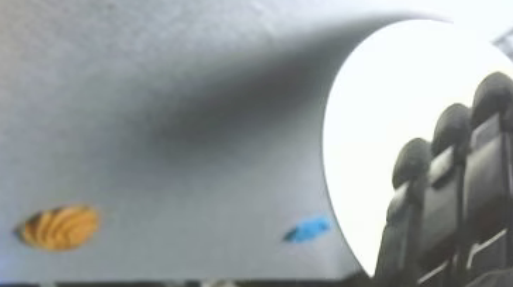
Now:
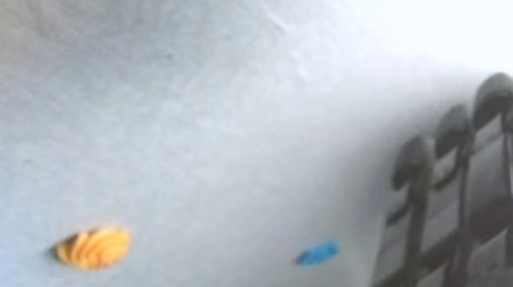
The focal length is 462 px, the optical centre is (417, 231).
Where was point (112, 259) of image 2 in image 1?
[81, 239]
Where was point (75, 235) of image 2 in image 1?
[38, 215]
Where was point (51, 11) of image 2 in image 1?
out of view
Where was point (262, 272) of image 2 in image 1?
[251, 251]
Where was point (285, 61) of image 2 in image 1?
[247, 12]
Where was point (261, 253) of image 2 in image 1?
[247, 231]
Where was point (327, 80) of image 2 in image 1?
[298, 36]
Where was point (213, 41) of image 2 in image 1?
out of view
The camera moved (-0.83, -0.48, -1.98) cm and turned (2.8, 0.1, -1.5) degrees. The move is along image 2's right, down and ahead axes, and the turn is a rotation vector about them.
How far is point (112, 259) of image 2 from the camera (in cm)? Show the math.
In image 1: (81, 239)
Lens distortion: small
Corrected for the turn = (81, 239) rotated by (-2.8, -0.1, 1.5) degrees = (79, 253)
Shift in x = 79 − 112 = -33 px
Pixels from centre = 79 − 417 = -338 px
Depth = (focal length × move right − pixels from centre × move ahead) ÷ shift = (462 × (-0.83) − (-338) × (-1.98)) ÷ (-33) = (-383.46 − 669.24) ÷ (-33) = -1052.7 ÷ (-33) = 31.9 cm
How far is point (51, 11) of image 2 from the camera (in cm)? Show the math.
In image 1: out of view, so can't triangulate
Depth by eye ≈ 15.6 cm
